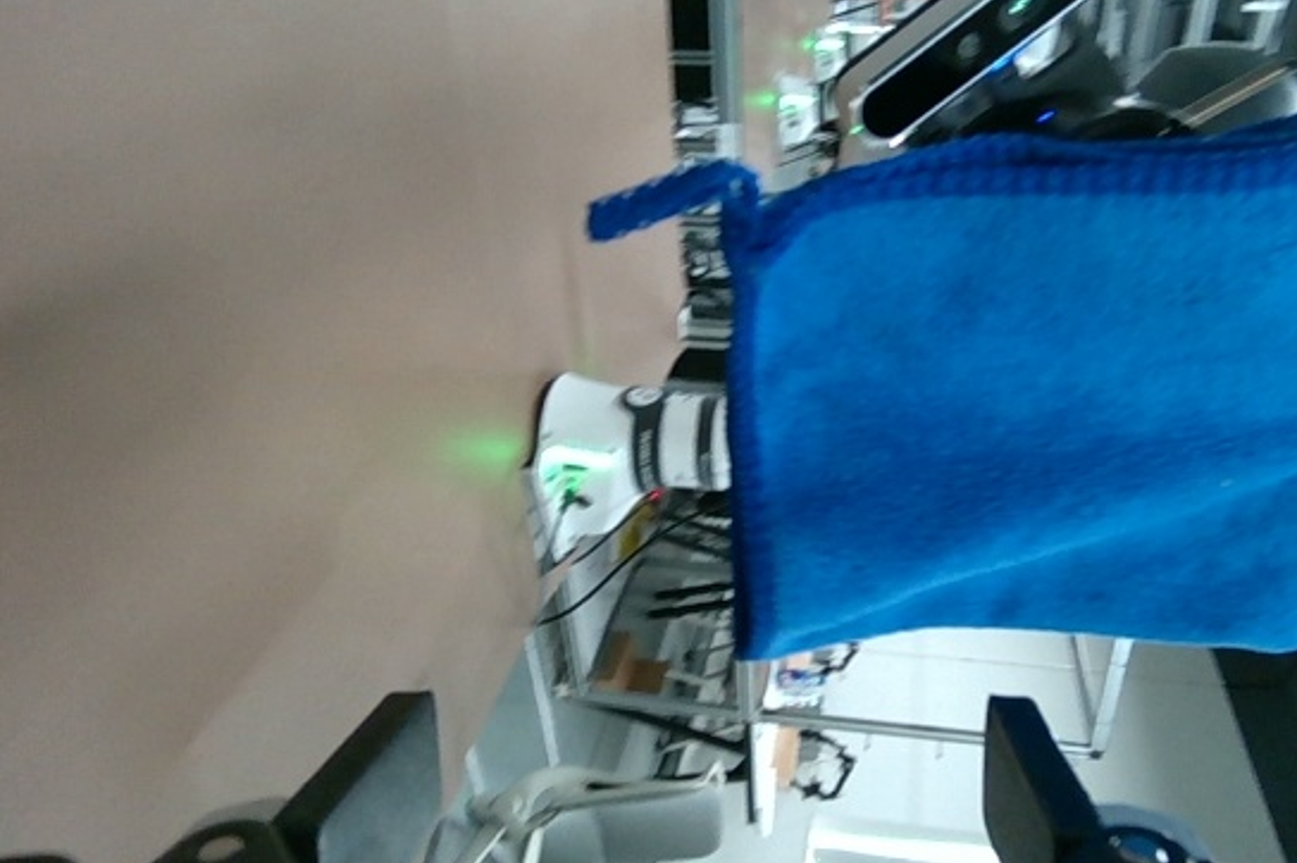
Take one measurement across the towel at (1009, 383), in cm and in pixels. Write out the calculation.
Real size ≈ 12.1 cm
Edge pixels: (990, 138), (1028, 627)
Size in the image = √((1028 - 990)² + (627 - 138)²) = 490 px
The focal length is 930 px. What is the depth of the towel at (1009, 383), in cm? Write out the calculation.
Depth = focal length · real size / size in the image = 930 · 12.1 / 490 = 23.0 cm
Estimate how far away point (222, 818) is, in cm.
58.4
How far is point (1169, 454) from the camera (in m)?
0.22
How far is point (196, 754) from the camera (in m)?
0.56
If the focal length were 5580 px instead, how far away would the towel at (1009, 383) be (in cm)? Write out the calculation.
Depth = focal length · real size / size in the image = 5580 · 12.1 / 490 = 137.8 cm
